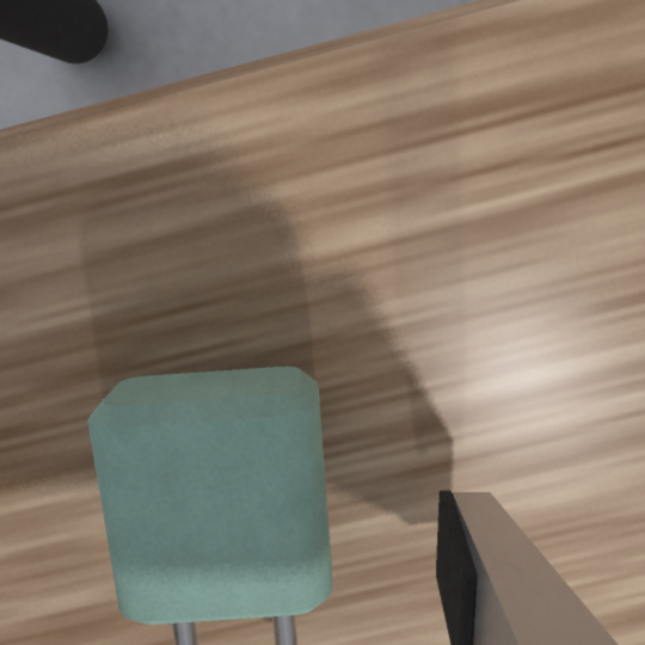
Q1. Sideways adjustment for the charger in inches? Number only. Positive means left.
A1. -0.2

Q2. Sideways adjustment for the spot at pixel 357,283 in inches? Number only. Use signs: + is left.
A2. -1.1

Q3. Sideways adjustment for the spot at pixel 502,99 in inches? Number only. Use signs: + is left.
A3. -2.1

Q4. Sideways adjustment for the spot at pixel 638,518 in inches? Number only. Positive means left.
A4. -3.4

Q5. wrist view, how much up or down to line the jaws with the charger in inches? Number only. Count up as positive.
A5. +0.5

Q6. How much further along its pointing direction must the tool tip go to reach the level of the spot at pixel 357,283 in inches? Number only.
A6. 0.5

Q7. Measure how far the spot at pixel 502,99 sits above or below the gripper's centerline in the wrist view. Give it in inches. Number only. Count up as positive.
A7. +3.0

